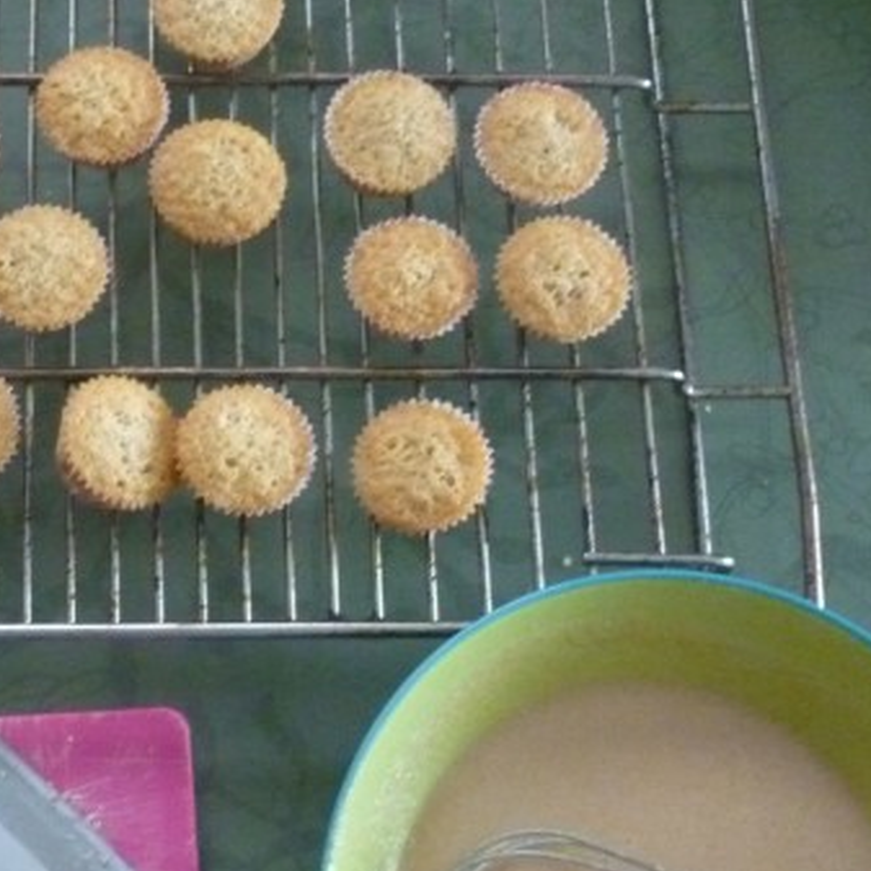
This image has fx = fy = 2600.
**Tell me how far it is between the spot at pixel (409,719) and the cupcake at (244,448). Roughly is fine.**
Looks like 11 cm.

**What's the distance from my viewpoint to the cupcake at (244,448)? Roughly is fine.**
77 cm.

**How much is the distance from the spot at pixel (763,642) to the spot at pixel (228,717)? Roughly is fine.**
Close to 17 cm.

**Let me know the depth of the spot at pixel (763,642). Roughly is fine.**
I'd estimate 73 cm.

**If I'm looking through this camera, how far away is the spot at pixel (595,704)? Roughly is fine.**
75 cm, roughly.

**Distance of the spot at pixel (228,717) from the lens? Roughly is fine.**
Close to 80 cm.

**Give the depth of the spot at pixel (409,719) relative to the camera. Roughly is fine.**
It's roughly 71 cm from the lens.

